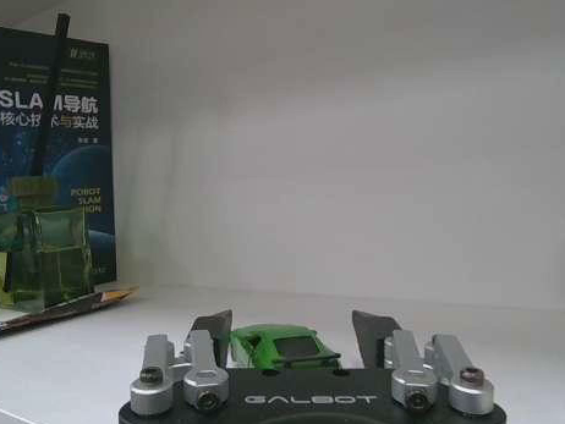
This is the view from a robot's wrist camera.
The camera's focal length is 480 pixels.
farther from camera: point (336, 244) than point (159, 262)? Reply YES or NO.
NO
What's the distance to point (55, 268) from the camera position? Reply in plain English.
Point (55, 268) has a depth from the camera of 15.3 in.
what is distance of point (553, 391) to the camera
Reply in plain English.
Point (553, 391) lies at roughly 7.7 in from the camera.
